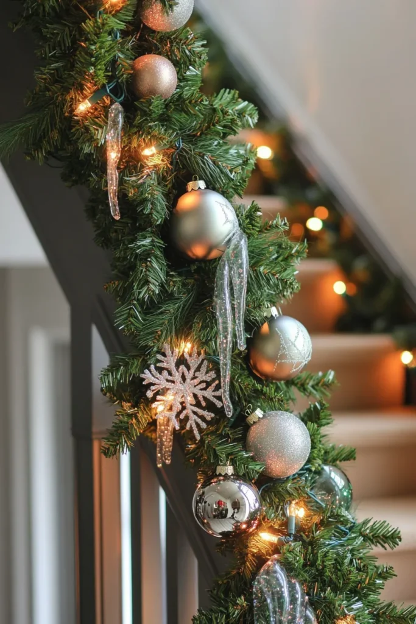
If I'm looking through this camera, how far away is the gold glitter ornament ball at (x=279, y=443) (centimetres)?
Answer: The gold glitter ornament ball at (x=279, y=443) sits about 107.5 cm away.
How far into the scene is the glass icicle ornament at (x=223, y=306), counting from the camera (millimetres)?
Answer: The glass icicle ornament at (x=223, y=306) sits about 1046 mm away.
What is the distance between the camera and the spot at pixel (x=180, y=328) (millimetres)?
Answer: Roughly 1092 mm.
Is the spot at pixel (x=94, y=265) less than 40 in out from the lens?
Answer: No.
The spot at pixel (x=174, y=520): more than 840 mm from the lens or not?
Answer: Yes.
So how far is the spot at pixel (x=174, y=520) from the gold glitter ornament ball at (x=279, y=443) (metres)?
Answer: Just about 0.301 m.
